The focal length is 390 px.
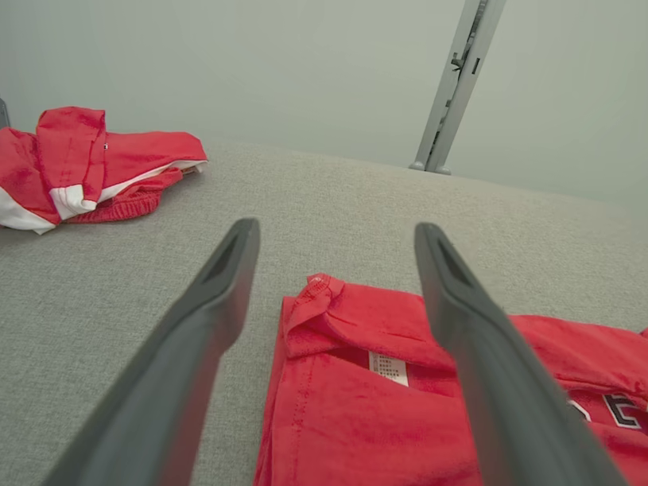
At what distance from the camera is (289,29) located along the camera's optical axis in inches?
30.77

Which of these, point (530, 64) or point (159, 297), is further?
point (530, 64)

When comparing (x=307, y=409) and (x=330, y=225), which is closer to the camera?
(x=307, y=409)

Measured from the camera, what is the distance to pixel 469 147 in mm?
944

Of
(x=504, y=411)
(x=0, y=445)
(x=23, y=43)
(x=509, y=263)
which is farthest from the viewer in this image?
(x=23, y=43)

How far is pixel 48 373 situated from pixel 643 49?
114.8cm

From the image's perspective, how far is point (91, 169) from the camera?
1.105ft

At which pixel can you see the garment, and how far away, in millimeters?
(373, 425), 229 millimeters

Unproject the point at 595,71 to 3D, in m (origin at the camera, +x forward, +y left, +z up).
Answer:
(0.828, -0.612, 0.385)

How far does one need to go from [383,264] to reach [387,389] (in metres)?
0.131

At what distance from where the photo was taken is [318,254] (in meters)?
0.352

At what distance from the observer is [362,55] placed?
813 mm

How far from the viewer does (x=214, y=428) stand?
0.754 ft

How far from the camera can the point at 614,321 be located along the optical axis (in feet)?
1.154

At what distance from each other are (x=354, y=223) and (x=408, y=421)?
209 mm

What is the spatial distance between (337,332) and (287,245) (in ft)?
0.404

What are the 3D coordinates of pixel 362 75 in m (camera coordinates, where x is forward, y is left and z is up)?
(0.837, -0.088, 0.374)

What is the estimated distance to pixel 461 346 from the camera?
0.078 metres
